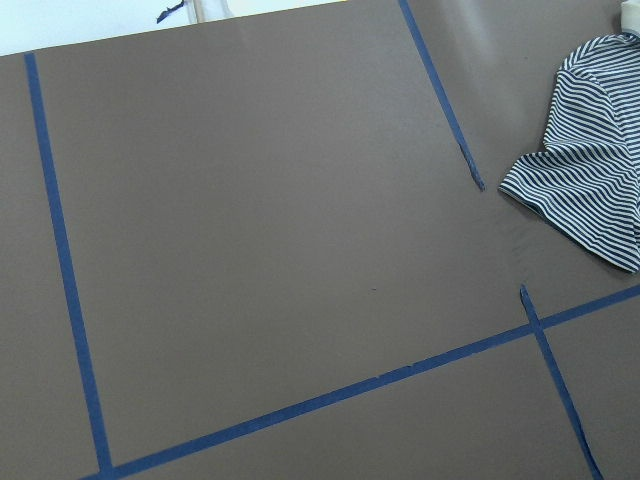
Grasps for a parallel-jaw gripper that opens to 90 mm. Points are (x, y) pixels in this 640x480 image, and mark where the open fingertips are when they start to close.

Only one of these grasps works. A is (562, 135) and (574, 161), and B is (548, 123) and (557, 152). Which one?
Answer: A

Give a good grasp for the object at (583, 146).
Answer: [[567, 134], [578, 163]]

